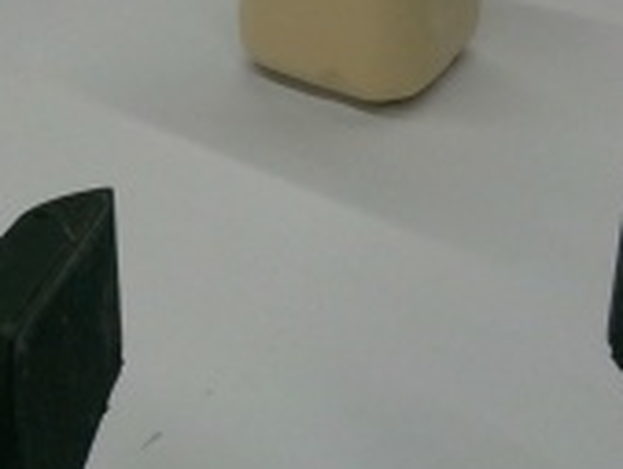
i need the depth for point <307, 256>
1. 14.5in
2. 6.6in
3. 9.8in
3
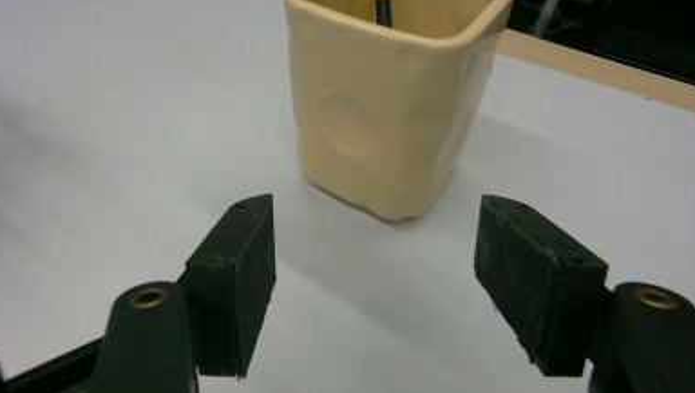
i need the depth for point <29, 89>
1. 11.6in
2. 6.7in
1
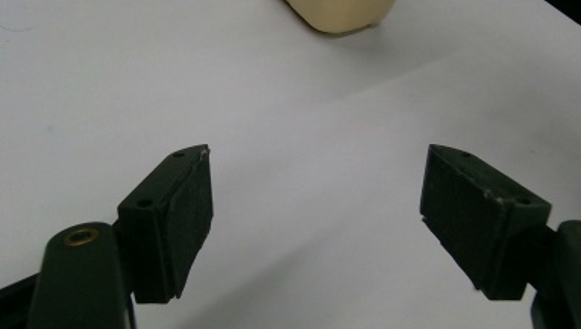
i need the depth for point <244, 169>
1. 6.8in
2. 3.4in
1
